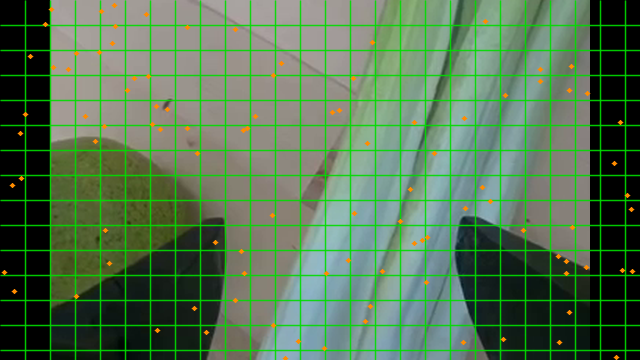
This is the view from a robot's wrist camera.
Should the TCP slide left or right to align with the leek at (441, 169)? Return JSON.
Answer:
{"value": "right"}
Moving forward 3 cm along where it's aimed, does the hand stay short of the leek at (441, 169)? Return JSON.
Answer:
{"value": false}
